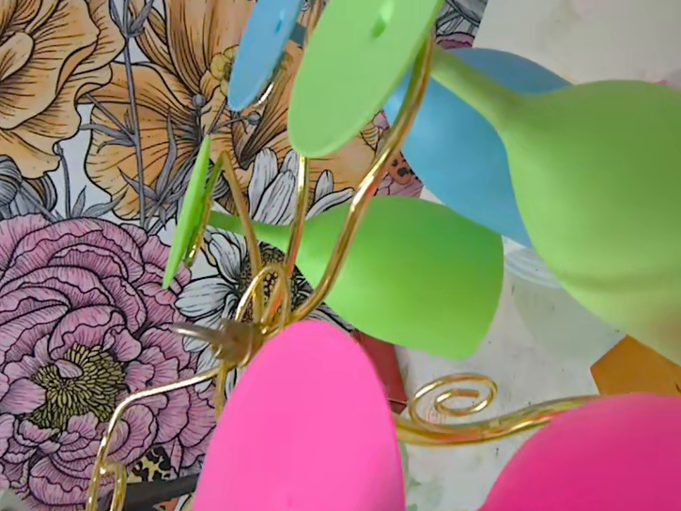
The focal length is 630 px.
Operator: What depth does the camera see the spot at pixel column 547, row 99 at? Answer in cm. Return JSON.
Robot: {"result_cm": 17.8}
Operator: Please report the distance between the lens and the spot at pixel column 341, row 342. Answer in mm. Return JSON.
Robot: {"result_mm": 111}
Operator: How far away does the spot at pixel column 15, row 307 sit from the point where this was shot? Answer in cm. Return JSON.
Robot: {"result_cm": 71.5}
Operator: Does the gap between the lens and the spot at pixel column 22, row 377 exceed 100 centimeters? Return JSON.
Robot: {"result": false}
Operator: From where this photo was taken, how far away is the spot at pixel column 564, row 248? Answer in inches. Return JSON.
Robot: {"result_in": 7.3}
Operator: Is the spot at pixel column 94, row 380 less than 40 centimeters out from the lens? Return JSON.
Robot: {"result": false}
